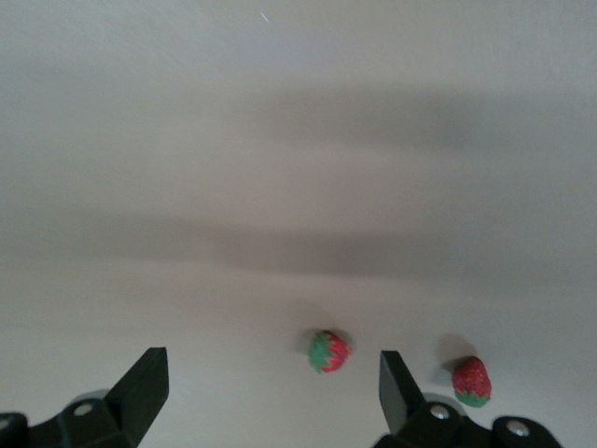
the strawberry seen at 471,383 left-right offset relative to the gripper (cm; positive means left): -15.7
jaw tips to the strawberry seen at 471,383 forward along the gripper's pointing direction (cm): 12.9
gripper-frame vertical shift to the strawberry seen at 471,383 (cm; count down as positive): +9.0
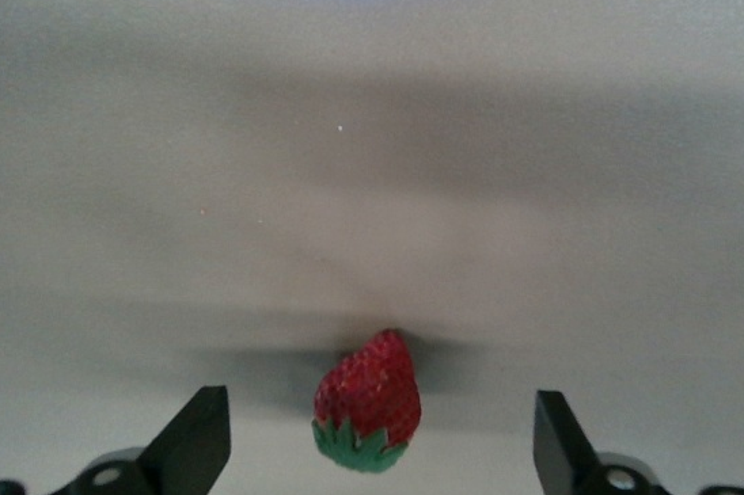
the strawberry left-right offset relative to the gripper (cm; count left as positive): +0.4
